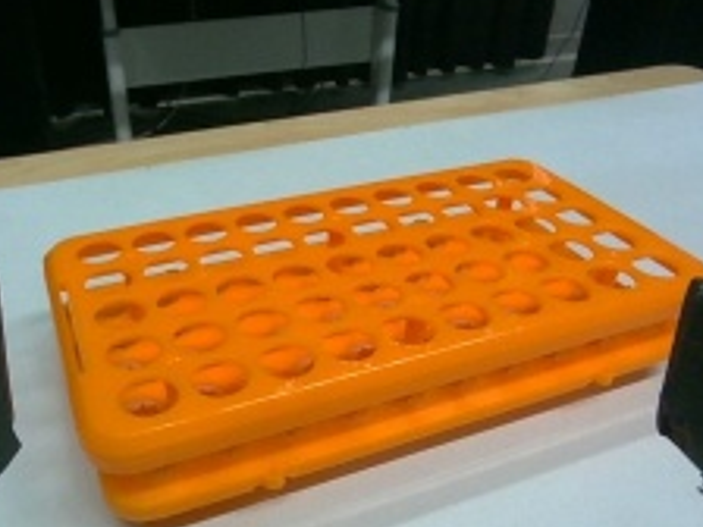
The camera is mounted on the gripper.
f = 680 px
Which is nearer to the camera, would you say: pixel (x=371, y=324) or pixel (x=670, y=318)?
Pixel (x=371, y=324)
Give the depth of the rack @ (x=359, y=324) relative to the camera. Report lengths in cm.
Around 24.0 cm
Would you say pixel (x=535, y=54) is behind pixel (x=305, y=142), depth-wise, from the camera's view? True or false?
True
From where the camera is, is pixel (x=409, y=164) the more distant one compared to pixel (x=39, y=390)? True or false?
True
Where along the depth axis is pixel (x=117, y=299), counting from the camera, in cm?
Around 24.2 cm
